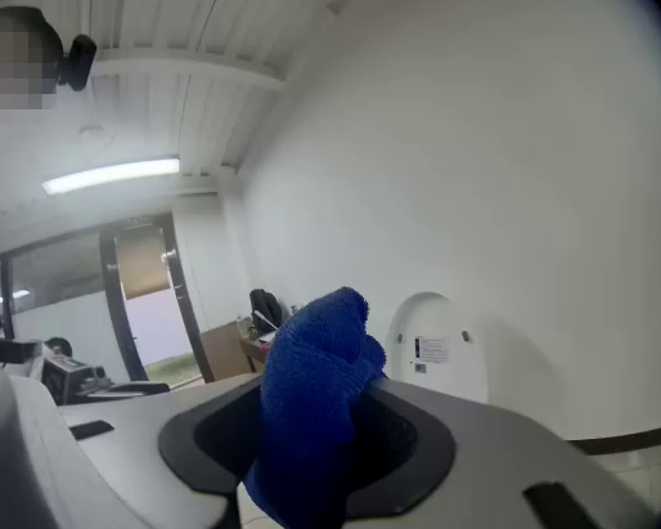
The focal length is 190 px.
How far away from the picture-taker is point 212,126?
5.293ft

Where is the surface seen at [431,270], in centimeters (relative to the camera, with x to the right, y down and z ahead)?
(42.3, 2.5, 77.9)

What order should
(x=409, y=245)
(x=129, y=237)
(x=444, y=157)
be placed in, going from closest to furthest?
(x=444, y=157), (x=409, y=245), (x=129, y=237)

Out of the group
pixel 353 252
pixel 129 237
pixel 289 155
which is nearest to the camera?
pixel 353 252

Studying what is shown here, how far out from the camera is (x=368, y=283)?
104.8 centimetres

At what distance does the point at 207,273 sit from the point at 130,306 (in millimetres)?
1180

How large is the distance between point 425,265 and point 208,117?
231.6cm

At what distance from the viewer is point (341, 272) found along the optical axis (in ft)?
3.880

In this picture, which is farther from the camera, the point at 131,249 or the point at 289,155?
the point at 131,249

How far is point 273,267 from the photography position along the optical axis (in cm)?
176.9

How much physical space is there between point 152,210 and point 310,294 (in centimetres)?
234.5

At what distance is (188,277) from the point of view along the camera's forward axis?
6.629 ft

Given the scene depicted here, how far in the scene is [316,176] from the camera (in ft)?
3.951

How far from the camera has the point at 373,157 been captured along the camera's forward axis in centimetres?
89.8

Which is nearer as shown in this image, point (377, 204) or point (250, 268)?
point (377, 204)

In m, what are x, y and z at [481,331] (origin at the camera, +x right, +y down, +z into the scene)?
(0.569, 0.243, 0.621)

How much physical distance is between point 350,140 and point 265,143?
3.606ft

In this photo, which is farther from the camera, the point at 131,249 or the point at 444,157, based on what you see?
the point at 131,249

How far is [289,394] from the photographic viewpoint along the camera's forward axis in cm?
6.8

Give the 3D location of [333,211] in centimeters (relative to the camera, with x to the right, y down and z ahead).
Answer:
(2.2, -31.8, 115.5)

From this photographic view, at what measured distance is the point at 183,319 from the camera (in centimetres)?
202.1

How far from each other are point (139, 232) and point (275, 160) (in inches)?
83.21

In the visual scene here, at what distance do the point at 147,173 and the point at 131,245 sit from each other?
968 millimetres
